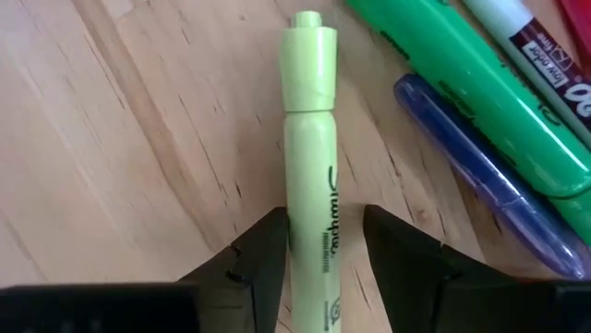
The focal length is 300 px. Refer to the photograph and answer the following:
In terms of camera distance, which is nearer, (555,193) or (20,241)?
(555,193)

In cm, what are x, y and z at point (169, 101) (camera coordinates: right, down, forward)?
(-3.6, -1.8, 8.2)

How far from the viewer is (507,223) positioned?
0.083 meters

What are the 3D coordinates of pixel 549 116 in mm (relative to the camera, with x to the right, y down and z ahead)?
(62, -13, 75)

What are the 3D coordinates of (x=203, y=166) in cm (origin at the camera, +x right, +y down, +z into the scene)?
(-2.8, 0.0, 8.6)

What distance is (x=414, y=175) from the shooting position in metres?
0.083

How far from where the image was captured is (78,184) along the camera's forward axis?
9.2 cm

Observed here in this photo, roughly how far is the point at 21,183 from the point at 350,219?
4.08 inches

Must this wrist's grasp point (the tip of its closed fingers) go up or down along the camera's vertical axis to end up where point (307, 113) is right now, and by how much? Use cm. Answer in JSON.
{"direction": "up", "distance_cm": 3.3}

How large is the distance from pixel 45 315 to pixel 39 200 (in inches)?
3.32

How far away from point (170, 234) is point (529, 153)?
104 mm

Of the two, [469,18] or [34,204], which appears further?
[34,204]

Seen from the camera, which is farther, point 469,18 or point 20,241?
point 20,241

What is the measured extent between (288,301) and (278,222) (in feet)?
0.129

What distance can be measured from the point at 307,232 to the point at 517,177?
0.193 feet

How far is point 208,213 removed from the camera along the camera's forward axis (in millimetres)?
90

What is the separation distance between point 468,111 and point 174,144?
3.17 inches

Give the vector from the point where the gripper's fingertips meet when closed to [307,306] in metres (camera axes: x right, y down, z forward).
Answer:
(-0.009, 0.024, -0.017)

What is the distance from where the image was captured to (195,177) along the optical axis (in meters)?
0.087

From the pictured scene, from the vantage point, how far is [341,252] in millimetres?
93

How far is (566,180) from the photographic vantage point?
0.075 metres

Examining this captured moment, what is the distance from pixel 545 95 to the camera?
0.256 ft

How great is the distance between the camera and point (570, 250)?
0.263 feet

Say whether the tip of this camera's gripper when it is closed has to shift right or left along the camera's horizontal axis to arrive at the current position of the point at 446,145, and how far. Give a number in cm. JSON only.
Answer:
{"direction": "right", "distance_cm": 2.8}

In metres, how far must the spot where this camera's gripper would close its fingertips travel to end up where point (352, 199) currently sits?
0.024
